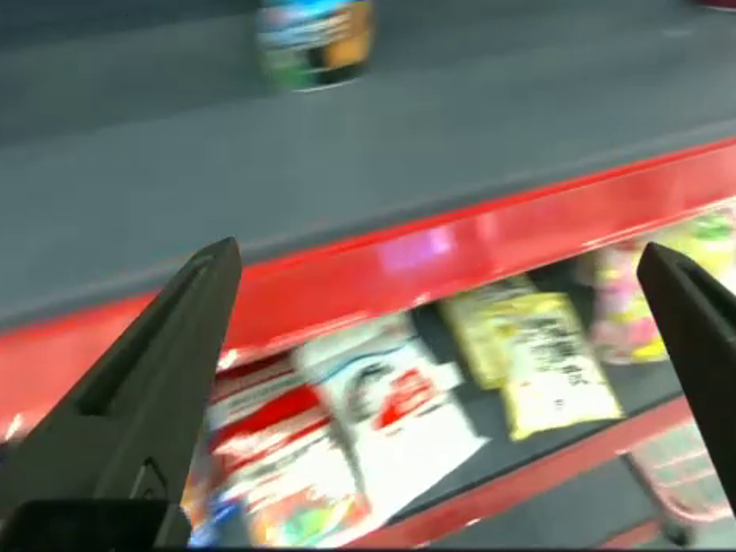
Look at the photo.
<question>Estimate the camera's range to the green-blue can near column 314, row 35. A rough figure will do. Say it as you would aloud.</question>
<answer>Three hundred nine millimetres</answer>
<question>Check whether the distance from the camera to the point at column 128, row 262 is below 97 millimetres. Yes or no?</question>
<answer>No</answer>
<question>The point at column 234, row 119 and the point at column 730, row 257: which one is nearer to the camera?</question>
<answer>The point at column 234, row 119</answer>
